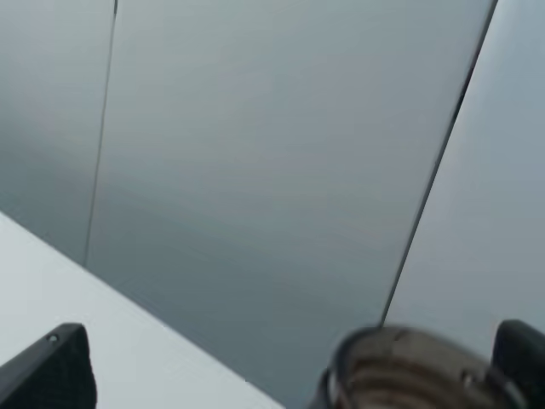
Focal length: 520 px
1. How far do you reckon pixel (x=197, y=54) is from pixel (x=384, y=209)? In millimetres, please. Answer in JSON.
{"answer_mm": 264}
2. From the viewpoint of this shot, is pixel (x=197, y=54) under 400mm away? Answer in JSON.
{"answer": false}
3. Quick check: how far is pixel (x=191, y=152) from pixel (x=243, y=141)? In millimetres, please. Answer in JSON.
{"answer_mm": 76}
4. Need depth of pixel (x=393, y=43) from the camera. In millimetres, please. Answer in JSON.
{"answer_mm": 453}
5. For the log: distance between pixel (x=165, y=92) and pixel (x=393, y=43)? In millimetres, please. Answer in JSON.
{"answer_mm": 273}
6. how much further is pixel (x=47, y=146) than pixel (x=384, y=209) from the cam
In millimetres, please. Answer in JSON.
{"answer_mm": 259}
